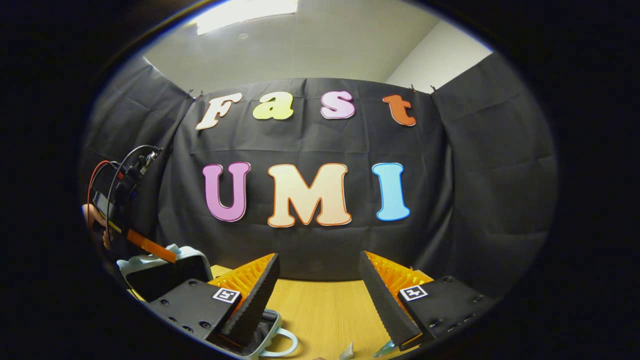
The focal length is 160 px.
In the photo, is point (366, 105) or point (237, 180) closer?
point (237, 180)

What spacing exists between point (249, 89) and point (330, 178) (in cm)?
91.3

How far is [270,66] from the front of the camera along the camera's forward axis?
170.4 cm

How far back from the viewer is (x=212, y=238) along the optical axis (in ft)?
2.126

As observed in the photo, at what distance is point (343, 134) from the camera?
814 mm

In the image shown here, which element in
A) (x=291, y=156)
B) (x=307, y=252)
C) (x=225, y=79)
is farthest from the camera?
(x=225, y=79)

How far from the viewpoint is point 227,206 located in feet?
2.212

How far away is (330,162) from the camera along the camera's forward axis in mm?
774

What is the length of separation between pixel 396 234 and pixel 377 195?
248 mm

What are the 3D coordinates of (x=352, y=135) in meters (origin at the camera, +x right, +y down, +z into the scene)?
(0.174, -0.300, 0.813)

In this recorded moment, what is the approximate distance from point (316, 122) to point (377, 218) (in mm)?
656

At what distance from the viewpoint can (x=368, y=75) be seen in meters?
1.880

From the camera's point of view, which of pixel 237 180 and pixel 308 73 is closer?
pixel 237 180

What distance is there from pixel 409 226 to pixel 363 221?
257mm

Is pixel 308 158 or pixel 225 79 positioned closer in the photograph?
pixel 308 158

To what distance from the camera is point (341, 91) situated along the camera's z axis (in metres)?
0.871

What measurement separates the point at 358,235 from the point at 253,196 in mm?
534

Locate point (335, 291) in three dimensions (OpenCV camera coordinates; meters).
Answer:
(0.068, 0.545, 0.563)

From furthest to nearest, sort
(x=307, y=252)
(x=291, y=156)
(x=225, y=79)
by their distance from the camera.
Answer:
1. (x=225, y=79)
2. (x=291, y=156)
3. (x=307, y=252)

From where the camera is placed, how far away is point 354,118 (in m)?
0.832

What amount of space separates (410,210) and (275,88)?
3.884 feet

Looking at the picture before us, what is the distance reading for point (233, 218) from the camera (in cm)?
66.3

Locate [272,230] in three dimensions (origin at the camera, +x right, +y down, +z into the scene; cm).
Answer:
(-21.5, 23.7, 68.0)
